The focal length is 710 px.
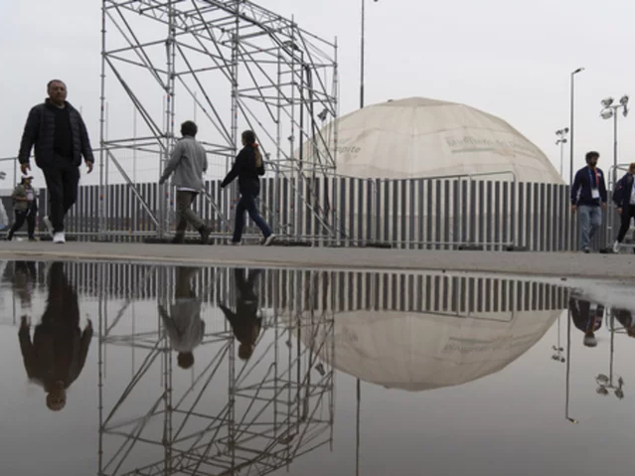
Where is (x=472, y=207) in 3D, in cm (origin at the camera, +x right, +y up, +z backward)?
(343, 68, -1570)

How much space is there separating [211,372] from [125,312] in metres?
1.37

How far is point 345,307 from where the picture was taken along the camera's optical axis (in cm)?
364

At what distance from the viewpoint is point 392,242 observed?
16.2m

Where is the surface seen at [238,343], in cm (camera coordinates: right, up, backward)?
(-29, -38, -258)

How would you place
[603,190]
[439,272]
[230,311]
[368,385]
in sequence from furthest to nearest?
[603,190]
[439,272]
[230,311]
[368,385]

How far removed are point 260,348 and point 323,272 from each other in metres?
3.54

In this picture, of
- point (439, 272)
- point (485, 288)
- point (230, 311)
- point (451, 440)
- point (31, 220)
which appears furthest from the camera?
point (31, 220)

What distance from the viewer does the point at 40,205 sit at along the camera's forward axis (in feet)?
59.6

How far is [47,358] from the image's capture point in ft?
7.37

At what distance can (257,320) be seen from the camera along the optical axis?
3151mm

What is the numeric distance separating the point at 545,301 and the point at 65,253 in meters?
5.25

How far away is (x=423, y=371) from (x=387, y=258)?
513 centimetres

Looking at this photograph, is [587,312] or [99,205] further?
[99,205]

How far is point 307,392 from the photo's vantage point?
1.89 metres

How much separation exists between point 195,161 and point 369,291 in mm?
6164

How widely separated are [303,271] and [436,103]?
132ft

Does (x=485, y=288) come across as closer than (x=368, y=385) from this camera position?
No

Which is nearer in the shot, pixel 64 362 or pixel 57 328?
pixel 64 362

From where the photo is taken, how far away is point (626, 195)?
1095 centimetres

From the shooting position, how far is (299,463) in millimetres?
1370

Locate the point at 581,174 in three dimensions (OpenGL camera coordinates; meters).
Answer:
(4.00, 0.96, -10.73)

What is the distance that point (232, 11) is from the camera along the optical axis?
1411cm
